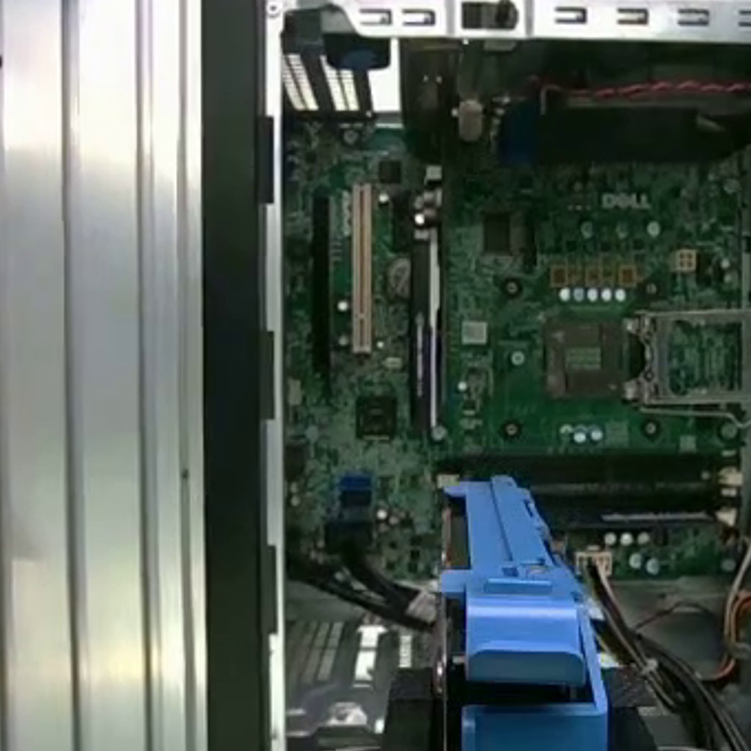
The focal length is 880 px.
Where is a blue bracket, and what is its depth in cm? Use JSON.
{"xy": [535, 714], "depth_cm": 12.6}
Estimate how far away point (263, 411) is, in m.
0.31
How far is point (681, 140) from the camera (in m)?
0.37
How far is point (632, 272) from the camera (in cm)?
46.1
